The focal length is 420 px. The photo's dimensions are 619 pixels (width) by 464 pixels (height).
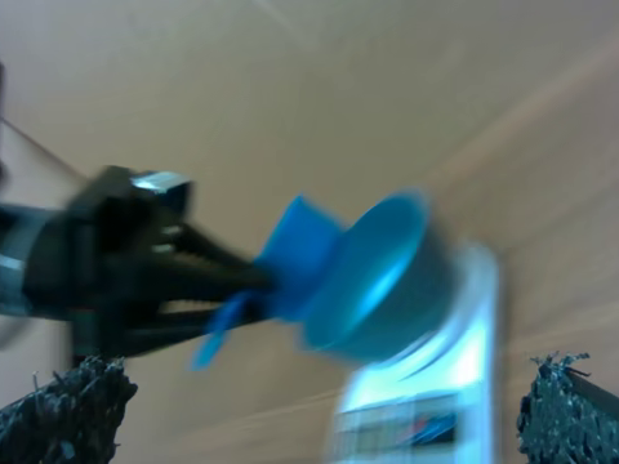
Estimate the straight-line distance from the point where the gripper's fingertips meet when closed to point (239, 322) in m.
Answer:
0.155

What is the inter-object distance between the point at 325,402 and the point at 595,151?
0.361 metres

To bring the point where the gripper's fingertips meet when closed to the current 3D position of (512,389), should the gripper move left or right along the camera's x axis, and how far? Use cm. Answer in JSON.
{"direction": "right", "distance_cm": 13.3}

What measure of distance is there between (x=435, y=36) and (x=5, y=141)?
37.04 inches

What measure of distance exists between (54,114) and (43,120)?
0.145ft

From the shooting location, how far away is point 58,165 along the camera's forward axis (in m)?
0.997

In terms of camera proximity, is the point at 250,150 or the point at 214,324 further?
the point at 250,150

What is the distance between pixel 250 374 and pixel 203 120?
0.448 metres

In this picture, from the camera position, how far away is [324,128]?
0.687 metres

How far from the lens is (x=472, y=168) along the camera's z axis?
1.706ft

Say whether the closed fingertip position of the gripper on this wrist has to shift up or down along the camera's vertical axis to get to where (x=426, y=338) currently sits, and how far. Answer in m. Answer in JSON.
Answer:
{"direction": "down", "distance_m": 0.048}

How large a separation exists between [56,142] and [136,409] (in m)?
0.621

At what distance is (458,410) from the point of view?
279 mm

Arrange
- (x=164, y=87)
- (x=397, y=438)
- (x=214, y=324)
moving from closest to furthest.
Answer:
(x=214, y=324)
(x=397, y=438)
(x=164, y=87)

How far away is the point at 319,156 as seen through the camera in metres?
0.728

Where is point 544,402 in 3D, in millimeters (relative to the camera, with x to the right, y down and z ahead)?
(50, 37, 87)

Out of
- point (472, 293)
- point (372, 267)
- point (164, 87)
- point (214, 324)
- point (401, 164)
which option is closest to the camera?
point (214, 324)

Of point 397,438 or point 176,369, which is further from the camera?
point 176,369

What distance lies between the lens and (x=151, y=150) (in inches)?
33.70

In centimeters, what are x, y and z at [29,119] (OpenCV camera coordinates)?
(-59.5, -24.0, 91.3)

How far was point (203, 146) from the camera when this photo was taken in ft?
2.632

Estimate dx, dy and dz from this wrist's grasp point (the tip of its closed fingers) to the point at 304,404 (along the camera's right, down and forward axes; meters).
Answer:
(-0.009, 0.163, 0.386)

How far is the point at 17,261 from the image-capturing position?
0.632 ft

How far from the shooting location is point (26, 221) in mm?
201

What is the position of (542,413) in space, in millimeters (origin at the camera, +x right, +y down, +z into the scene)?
(51, 39, 88)

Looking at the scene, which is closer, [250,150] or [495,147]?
[495,147]

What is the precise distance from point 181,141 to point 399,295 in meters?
0.639
